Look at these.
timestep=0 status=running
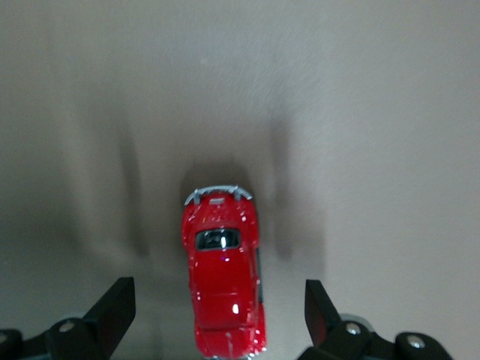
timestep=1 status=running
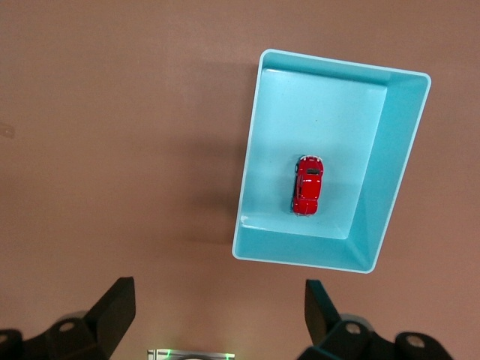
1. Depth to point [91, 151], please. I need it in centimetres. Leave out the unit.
52.0
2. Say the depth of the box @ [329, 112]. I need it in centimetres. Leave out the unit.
50.5
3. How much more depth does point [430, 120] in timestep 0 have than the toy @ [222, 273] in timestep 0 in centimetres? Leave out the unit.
2.3
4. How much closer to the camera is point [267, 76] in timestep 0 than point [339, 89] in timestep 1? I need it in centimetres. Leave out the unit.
33.1
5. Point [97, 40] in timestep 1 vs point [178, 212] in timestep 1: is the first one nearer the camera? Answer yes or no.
Yes
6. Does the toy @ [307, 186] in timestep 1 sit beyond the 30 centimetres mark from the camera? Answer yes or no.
Yes
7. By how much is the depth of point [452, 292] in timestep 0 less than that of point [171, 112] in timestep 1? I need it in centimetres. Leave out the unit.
31.4
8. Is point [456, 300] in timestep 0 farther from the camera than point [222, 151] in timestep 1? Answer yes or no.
No
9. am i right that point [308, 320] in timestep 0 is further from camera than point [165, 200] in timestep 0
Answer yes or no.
No
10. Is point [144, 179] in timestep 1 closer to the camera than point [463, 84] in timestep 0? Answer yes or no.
No
